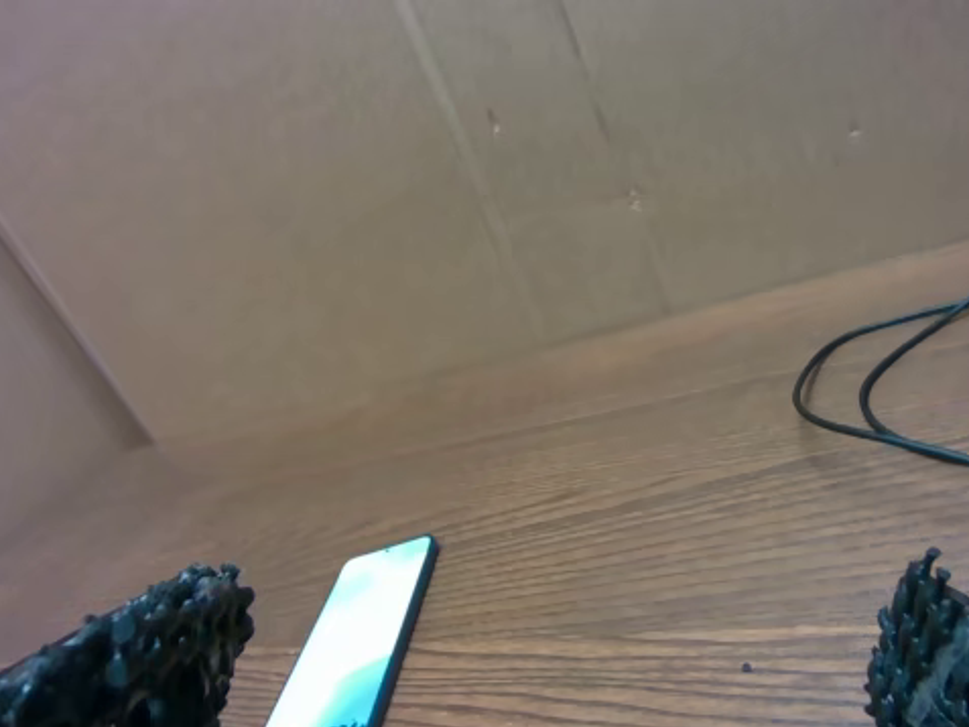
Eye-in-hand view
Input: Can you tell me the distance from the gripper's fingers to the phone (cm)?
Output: It's 33.3 centimetres.
